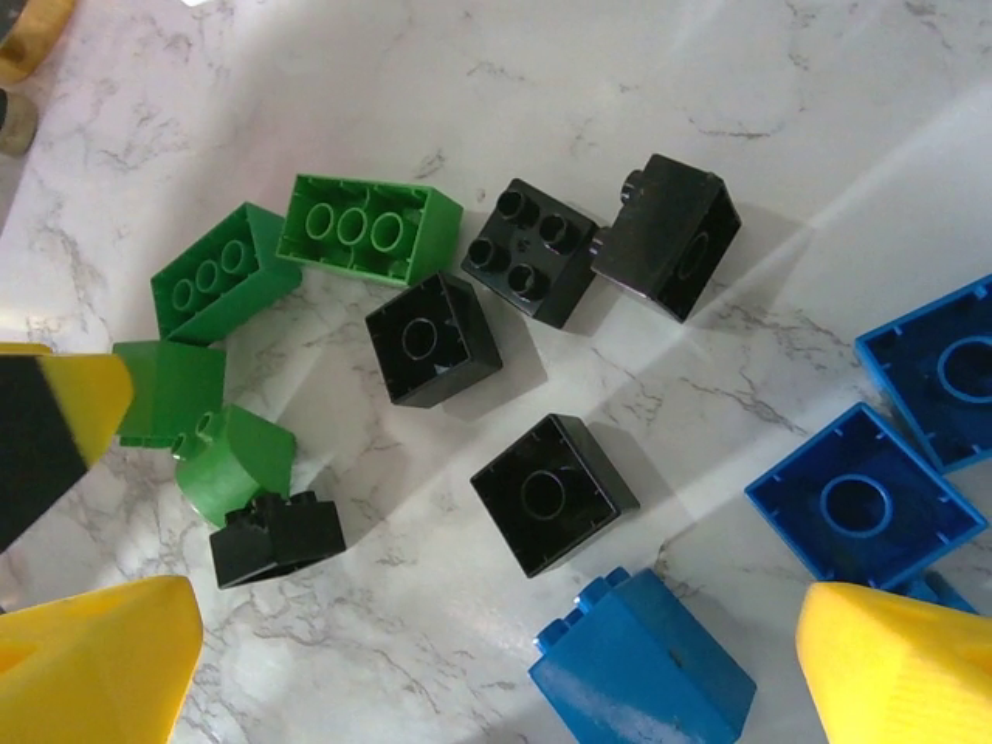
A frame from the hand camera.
With fake shallow focus locked on the nearest part of the scene, which of the green lego at 391,233 or the small bottle at 25,124 would look crisper?
Answer:
the green lego
Which way would a fan aimed from the blue lego at 927,357 at the small bottle at 25,124 push the air, right or left as seen by the camera?
Answer:
left
Suppose one were moved onto the camera's line of sight to the other, both keeping their distances. Which of the blue lego at 927,357 or the small bottle at 25,124 would do the blocking?
Answer:
the blue lego
If this image were rotated a full 360 degrees, on which side of the green lego at 391,233 would the small bottle at 25,124 be, left or right?
Answer:
left
If a torch held at the camera lights two identical objects, which ends up lit more weakly, the green lego at 391,233 or the blue lego at 927,357?
Answer:
the green lego
When pixel columns are numbered from the left, which object has the smaller column index, the green lego at 391,233 or the blue lego at 927,357?
Answer:
the green lego
